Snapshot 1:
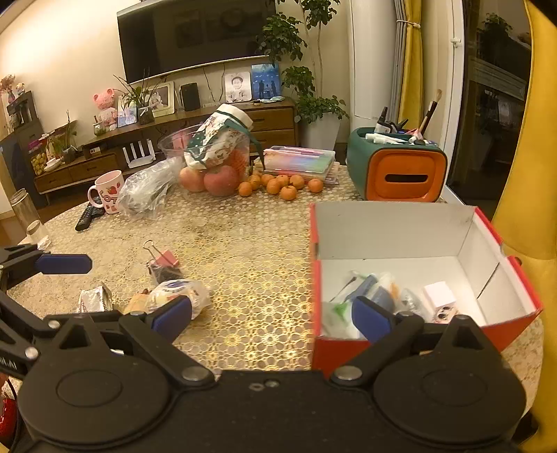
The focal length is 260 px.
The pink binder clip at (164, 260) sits forty-two centimetres from the camera.
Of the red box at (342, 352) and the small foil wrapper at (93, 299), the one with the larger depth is the small foil wrapper.
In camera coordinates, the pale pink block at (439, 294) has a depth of thirty-two centimetres.
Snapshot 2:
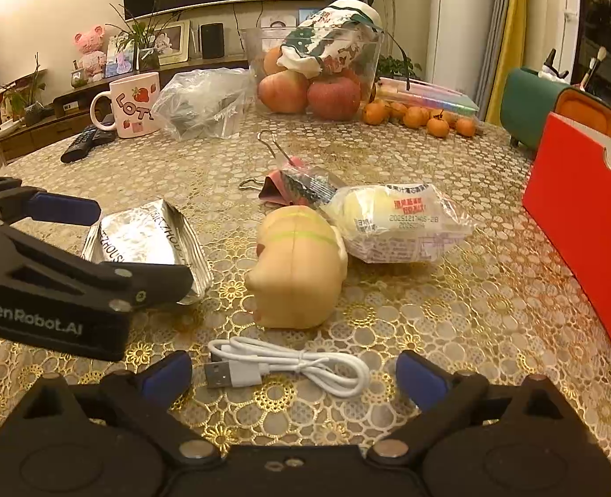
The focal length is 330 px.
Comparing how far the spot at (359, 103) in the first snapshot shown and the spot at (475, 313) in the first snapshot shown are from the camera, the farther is the spot at (359, 103) in the first snapshot shown.
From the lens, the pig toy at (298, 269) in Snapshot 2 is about fifteen centimetres away.
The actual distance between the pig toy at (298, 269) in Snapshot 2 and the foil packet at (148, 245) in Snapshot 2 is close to nine centimetres.
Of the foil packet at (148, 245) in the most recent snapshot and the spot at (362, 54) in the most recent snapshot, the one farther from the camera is the spot at (362, 54) in the most recent snapshot.
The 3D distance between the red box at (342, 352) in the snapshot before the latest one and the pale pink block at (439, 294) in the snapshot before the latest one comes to twenty-two centimetres.
